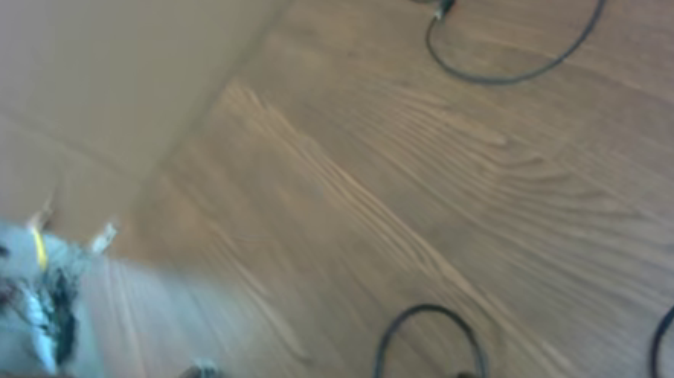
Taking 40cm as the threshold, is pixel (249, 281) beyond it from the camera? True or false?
True.
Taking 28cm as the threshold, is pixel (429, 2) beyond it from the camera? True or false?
True.
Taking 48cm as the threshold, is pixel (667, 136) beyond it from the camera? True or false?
False.
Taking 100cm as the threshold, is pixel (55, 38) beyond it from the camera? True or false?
False.
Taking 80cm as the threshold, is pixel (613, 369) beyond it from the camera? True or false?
False.
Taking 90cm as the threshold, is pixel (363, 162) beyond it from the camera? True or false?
False.
